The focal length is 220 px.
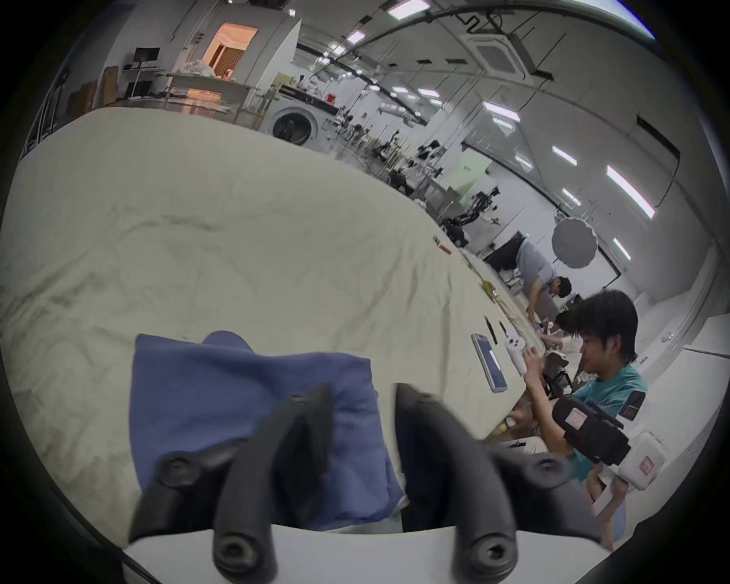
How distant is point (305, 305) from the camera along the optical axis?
27.1 cm

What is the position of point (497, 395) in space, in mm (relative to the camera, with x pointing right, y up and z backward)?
(291, -226, -381)

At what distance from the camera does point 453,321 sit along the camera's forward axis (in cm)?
46.8

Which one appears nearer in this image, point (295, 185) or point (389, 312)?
point (389, 312)

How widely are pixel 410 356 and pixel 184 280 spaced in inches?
12.67

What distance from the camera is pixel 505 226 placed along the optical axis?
3.98 meters

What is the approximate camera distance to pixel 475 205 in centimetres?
389.6

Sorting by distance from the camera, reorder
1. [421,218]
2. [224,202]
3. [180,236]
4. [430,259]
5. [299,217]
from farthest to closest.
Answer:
[421,218] → [430,259] → [299,217] → [224,202] → [180,236]

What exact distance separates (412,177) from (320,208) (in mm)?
5134

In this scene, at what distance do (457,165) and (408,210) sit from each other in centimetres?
538.2

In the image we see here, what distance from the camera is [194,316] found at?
0.17 meters

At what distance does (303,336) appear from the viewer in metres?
0.24

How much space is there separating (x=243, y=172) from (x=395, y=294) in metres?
0.44

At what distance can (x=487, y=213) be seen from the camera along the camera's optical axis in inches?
154.16

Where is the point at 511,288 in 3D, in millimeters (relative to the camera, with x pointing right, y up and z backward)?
(1709, 52, -2148)

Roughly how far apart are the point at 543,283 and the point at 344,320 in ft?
8.28

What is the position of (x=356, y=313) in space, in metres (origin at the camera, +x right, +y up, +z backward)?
(-0.014, -0.031, -0.313)

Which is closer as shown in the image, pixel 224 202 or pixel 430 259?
pixel 224 202

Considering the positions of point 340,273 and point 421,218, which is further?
point 421,218

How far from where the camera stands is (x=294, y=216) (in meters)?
0.39

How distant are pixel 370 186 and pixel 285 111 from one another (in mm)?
1337

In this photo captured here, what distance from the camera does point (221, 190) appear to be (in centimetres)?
31.1

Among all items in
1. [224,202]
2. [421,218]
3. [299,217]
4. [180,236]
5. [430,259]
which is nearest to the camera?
[180,236]
